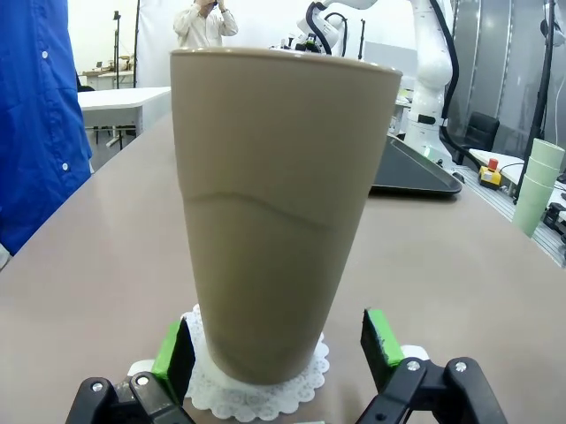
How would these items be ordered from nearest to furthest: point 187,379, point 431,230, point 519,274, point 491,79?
point 187,379 < point 519,274 < point 431,230 < point 491,79

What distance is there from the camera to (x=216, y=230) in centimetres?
11.3

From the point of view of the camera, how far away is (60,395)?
0.12m

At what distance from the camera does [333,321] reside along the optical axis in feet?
0.67

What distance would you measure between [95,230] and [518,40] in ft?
11.96

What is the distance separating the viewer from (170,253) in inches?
9.90

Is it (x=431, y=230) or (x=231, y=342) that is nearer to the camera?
(x=231, y=342)

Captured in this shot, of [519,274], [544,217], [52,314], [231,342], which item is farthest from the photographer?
[544,217]

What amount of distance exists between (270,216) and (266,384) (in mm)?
102

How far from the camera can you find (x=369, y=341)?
12.9 cm

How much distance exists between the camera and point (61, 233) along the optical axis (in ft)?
0.84

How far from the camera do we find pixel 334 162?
0.321ft

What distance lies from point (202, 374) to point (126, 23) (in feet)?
11.24

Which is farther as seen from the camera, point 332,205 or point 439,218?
point 439,218

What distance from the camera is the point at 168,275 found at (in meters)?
0.23

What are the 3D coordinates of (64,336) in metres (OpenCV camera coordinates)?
(-0.132, 0.073, 0.158)

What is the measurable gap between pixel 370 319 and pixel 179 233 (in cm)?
19.7

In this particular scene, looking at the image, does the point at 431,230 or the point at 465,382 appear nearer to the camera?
the point at 465,382

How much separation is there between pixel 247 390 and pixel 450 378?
10.5cm

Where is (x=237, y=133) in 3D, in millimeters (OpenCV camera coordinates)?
(-12, -25, 91)

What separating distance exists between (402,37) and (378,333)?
10.456 ft

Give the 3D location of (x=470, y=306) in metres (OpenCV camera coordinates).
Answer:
(0.156, 0.071, 0.222)

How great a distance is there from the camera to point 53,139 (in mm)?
466
